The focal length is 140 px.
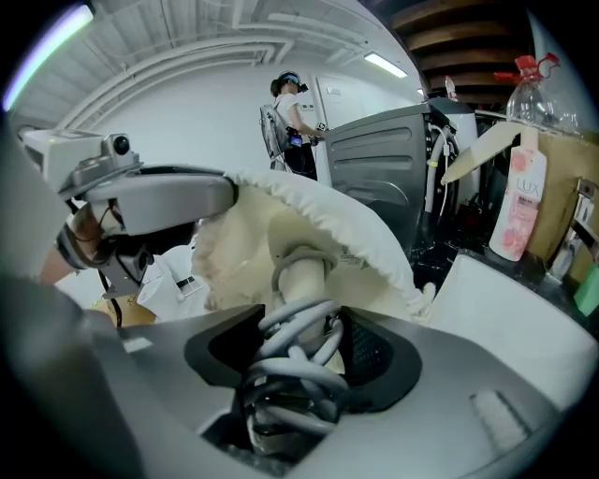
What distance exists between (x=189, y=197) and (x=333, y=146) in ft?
2.476

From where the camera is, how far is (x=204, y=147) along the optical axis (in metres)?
1.285

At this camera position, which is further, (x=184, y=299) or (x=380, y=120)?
(x=184, y=299)

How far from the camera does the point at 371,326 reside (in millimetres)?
69

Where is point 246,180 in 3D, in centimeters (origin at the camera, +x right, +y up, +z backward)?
(-3.4, 3.5, -8.1)

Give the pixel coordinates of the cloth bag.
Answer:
(314, 214)

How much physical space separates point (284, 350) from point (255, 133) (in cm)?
204.0

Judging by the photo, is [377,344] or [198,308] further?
[198,308]

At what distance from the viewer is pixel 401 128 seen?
33.2cm

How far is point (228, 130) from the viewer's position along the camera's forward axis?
52.75 inches

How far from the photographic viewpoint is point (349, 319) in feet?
0.276

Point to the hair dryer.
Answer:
(302,276)

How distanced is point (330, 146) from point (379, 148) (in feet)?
0.953

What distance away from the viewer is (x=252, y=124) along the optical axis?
4.696 feet

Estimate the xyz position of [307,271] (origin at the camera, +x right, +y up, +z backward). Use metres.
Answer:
(0.005, -0.028, -0.110)

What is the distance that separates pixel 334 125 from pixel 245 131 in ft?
4.520

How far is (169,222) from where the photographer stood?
0.213 ft

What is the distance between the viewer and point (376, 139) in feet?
1.410

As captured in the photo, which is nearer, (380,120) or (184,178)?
(184,178)
